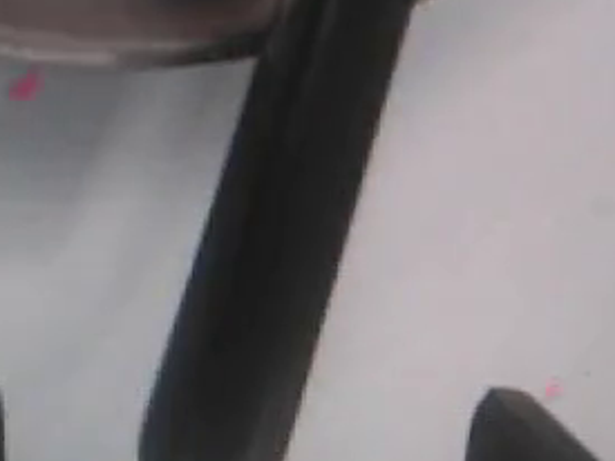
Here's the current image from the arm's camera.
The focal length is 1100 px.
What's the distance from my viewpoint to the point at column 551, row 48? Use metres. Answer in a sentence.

The camera is separated from the point at column 551, row 48 by 0.226 metres.

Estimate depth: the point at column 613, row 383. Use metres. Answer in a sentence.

The distance between the lens and the point at column 613, row 383 is 0.332 metres.

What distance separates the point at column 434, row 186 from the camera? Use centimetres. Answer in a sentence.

The depth of the point at column 434, row 186 is 22.0 centimetres.

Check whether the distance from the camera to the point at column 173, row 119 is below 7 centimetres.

no

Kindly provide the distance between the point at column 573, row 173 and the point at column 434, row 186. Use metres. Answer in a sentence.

distance from the point at column 573, row 173 to the point at column 434, row 186 is roughly 0.054 metres

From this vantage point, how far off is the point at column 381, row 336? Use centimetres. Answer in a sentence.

The point at column 381, row 336 lies at roughly 23.2 centimetres from the camera.

